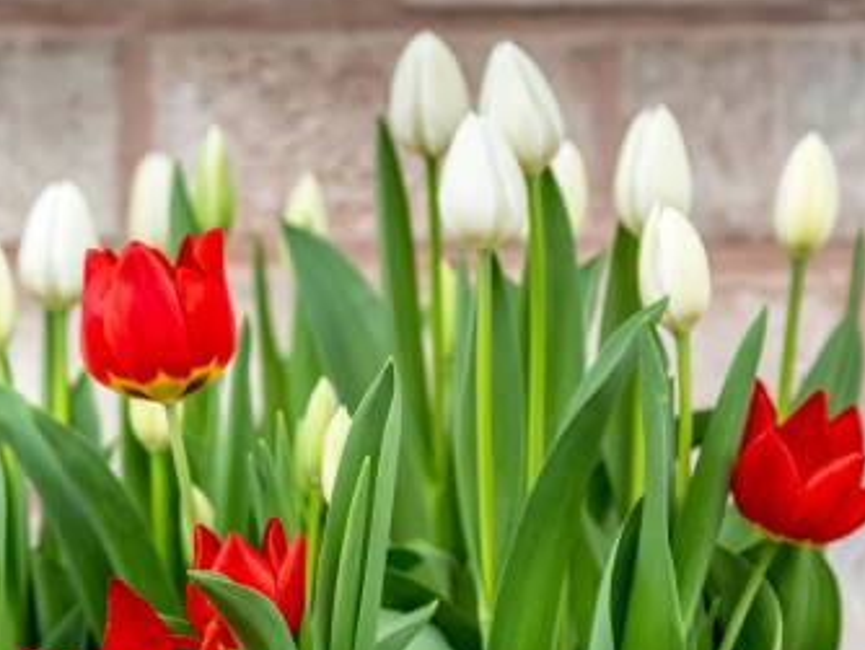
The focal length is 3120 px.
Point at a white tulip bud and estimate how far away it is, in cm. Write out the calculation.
Position in the image: (483, 187)
Endpoints: (475, 115), (488, 247)
Size in pixels = √((488 - 475)² + (247 - 115)²) = 133 px
True size ≈ 5.0 cm
Depth = focal length · true size / size in pixels = 3120 · 5.0 / 133 = 117.3 cm
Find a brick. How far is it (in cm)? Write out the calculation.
Position in the image: (317, 110)
Endpoints: (156, 115), (591, 99)
Size in pixels = √((591 - 156)² + (115 - 99)²) = 435 px
True size ≈ 23.9 cm
Depth = focal length · true size / size in pixels = 3120 · 23.9 / 435 = 171.4 cm
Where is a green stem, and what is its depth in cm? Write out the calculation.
Position in the image: (485, 425)
Endpoints: (483, 252), (488, 612)
Size in pixels = √((488 - 483)² + (612 - 252)²) = 360 px
True size ≈ 14.0 cm
Depth = focal length · true size / size in pixels = 3120 · 14.0 / 360 = 121.3 cm
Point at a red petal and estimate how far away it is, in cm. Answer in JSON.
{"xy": [135, 635], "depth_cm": 114.5}
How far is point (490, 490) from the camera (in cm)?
122.0
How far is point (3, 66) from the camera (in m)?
1.704
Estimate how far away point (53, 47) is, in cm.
170.1
